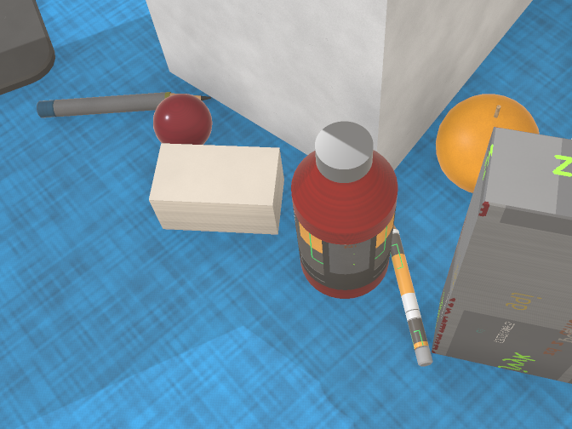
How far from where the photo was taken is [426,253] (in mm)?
467

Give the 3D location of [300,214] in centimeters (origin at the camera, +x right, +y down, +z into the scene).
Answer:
(0.8, 0.0, 38.4)

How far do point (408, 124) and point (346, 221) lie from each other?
130mm

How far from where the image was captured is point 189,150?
1.554ft

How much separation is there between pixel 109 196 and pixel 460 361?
0.891ft

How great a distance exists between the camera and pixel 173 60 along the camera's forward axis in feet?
1.778

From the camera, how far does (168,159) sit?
471 mm

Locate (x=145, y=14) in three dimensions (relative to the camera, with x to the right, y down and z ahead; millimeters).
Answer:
(-121, -172, 597)

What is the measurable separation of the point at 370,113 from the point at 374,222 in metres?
0.077

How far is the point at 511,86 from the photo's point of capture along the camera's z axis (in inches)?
20.88

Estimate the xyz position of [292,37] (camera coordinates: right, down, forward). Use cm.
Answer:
(0.4, -10.5, 40.9)

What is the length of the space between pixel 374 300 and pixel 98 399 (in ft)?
0.609

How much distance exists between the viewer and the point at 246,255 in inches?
18.77

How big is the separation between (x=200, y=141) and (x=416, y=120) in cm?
15.5

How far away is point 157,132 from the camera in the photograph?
19.66 inches

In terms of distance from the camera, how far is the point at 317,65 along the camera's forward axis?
41.5 cm

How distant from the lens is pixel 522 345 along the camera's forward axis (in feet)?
1.259
